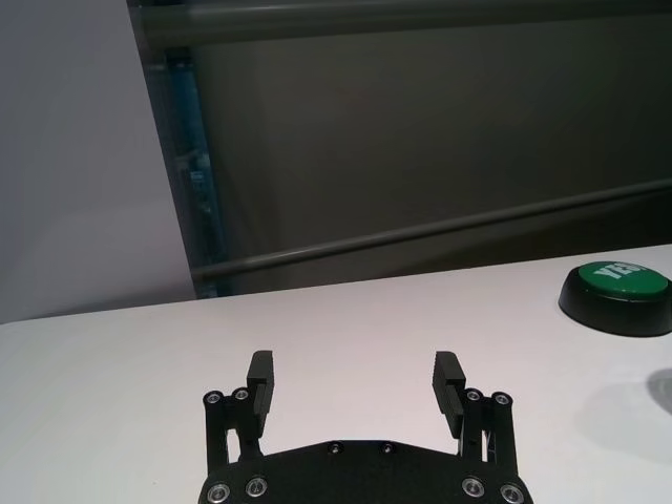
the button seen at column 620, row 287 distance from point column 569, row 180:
79.1cm
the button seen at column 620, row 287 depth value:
32.9cm
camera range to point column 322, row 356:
34.1cm
